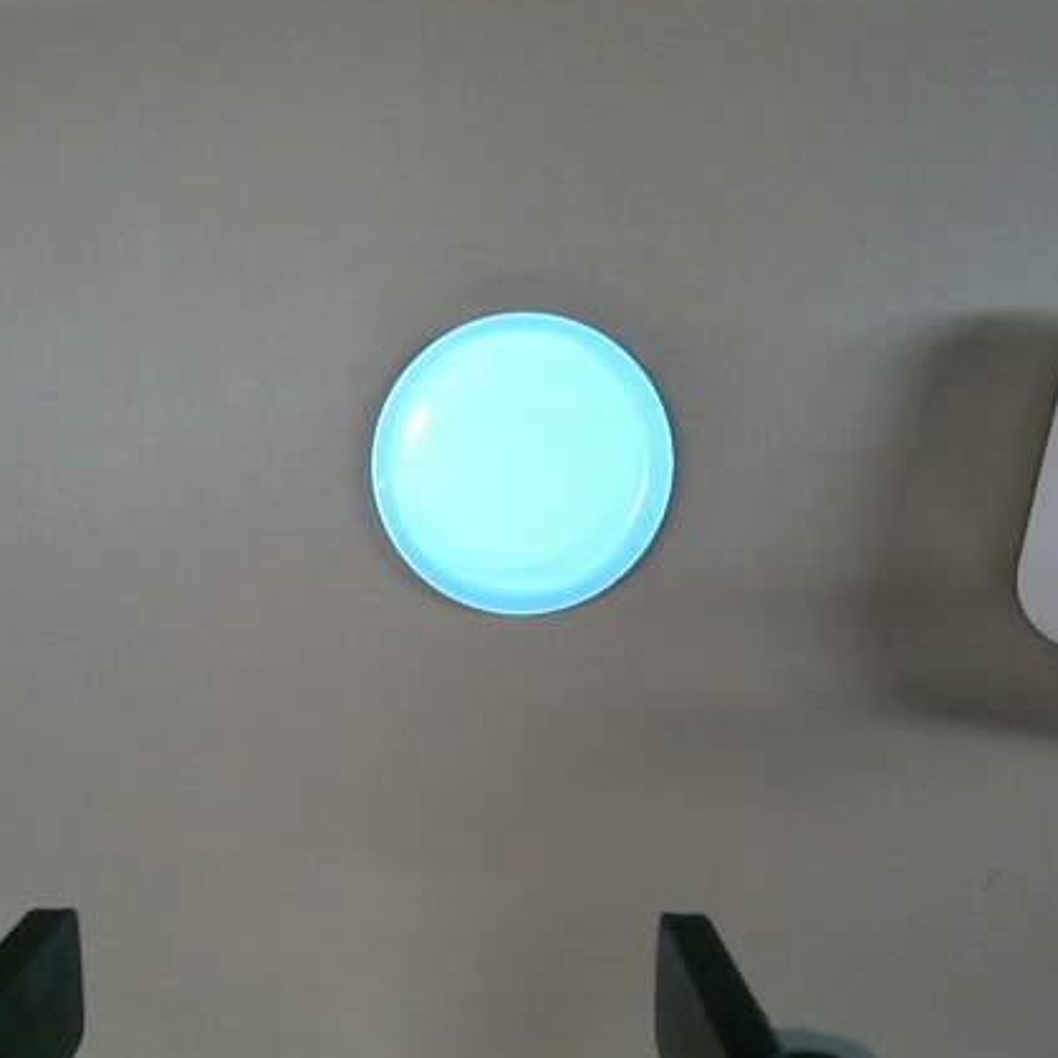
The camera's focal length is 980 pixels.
Do you know how wide the blue plate at [526, 448] is in mm? A rough figure will do. Number only.
185
Estimate how far from the lens the blue plate at [526, 448] is. Give it in mm. A rough figure will do. Number only.
617
